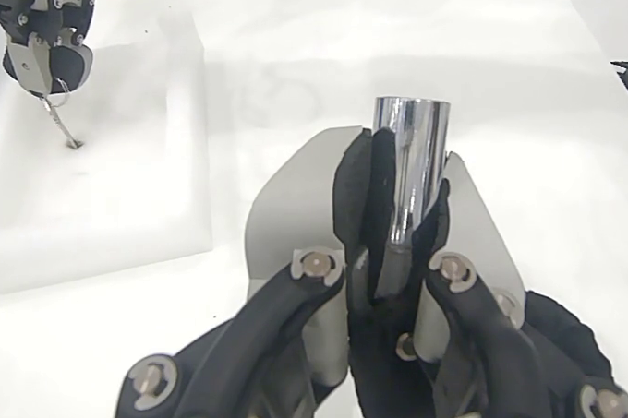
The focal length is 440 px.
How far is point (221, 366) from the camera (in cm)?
7.3
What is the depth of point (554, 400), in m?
0.075
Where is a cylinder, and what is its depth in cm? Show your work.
Location: (417, 124)
Edge pixels: (393, 294), (413, 98)
Apparent size = sqrt((413 - 393)^2 + (294 - 98)^2) = 197 px
Actual size ≈ 4.9 cm
Distance from the camera = focal length * actual size / apparent size = 440 * 4.9 / 197 = 10.9 cm
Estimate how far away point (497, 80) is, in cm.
44.2
